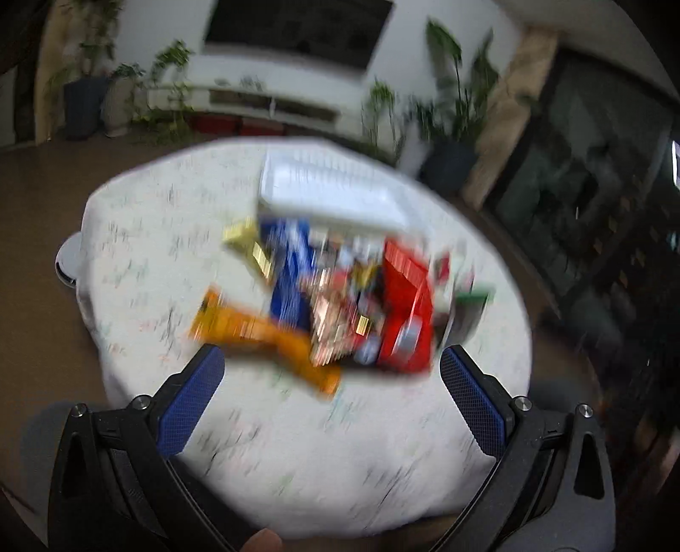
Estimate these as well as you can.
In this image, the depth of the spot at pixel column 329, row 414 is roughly 20 centimeters.
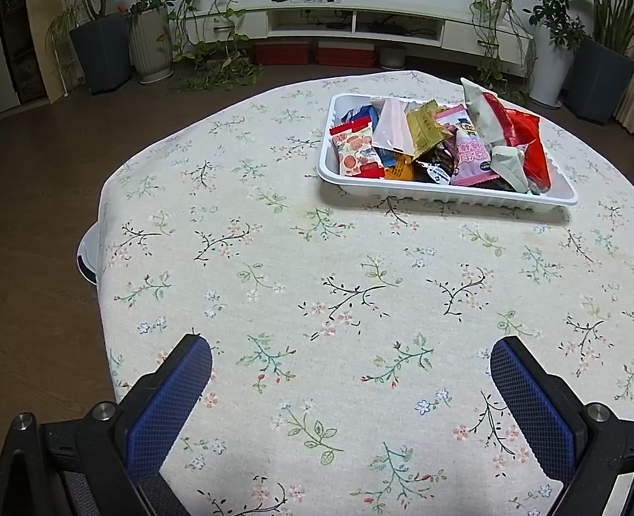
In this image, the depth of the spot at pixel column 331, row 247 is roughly 28 centimeters.
